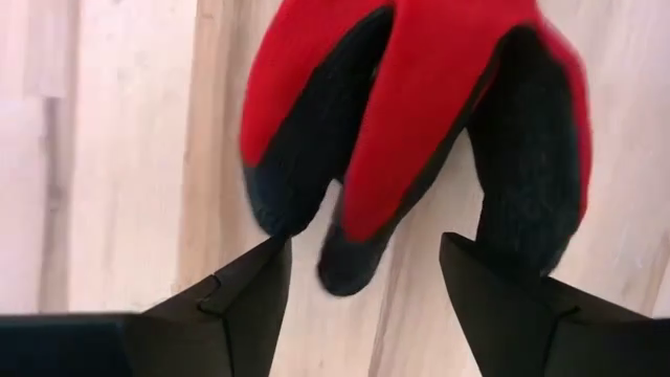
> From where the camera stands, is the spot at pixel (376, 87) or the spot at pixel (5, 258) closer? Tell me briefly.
The spot at pixel (376, 87), by the look of it.
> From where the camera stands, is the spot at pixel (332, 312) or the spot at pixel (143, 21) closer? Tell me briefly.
The spot at pixel (143, 21), by the look of it.
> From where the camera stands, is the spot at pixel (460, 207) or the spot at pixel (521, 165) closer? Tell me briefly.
The spot at pixel (521, 165), by the look of it.
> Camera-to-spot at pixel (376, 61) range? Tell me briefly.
I'd estimate 0.086 meters.
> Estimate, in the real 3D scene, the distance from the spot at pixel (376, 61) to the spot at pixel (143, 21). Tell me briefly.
About 0.100 meters apart.
